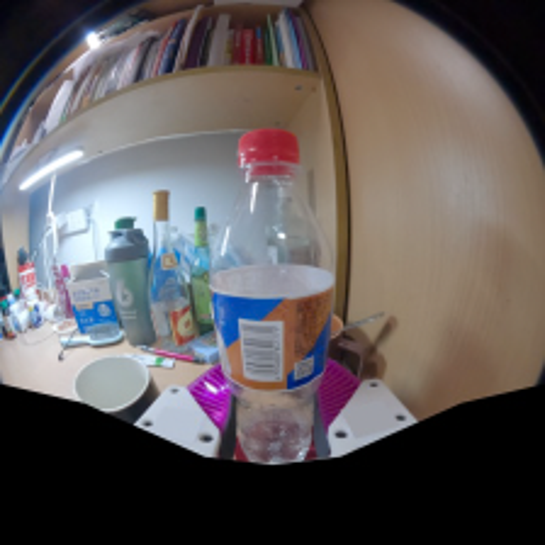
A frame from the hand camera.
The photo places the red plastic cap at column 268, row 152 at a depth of 3.0 inches.
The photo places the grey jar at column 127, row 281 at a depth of 12.2 inches.
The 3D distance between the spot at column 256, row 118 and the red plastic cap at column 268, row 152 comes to 18.1 inches.
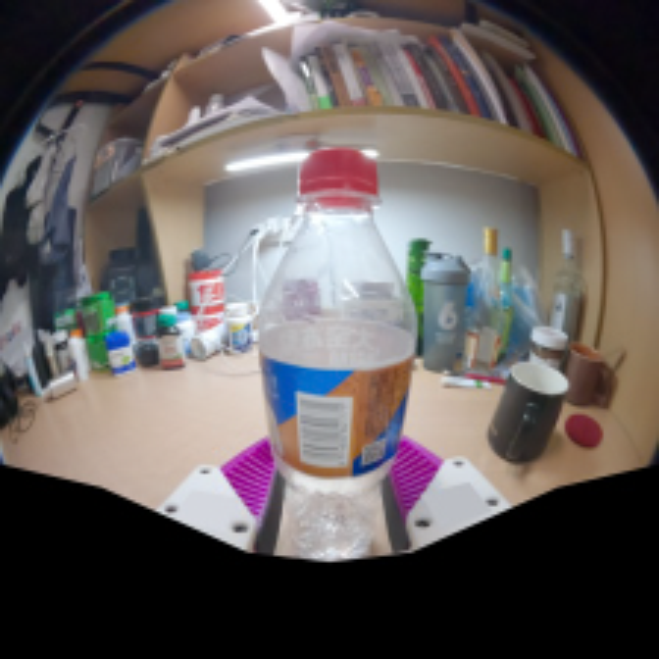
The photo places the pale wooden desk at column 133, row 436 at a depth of 9.5 inches.
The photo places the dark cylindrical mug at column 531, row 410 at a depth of 7.6 inches.
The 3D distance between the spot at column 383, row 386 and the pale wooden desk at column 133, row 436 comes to 13.8 inches.
